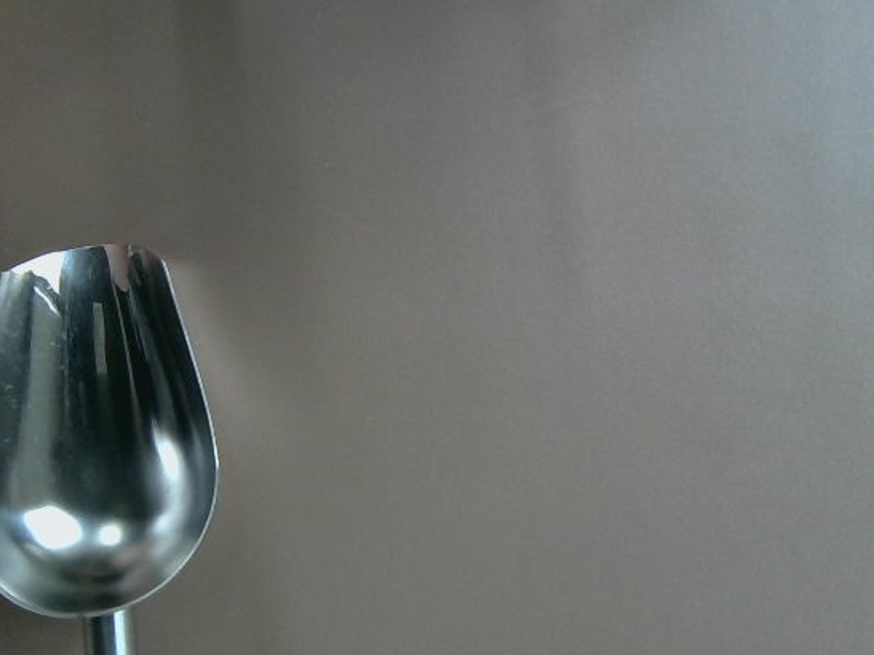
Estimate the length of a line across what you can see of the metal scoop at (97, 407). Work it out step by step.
True size: about 14.8 cm
Edges: (73, 615), (116, 245)
Size in the image = sqrt((116 - 73)^2 + (615 - 245)^2) = 372 px
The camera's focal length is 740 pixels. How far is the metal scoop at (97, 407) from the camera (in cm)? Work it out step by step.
Depth = focal length * true size / size in the image = 740 * 14.8 / 372 = 29.4 cm
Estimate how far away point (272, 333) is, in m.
0.331
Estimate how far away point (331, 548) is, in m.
0.331
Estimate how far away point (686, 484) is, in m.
0.345
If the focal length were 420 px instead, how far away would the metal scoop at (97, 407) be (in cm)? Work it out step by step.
Depth = focal length * true size / size in the image = 420 * 14.8 / 372 = 16.7 cm
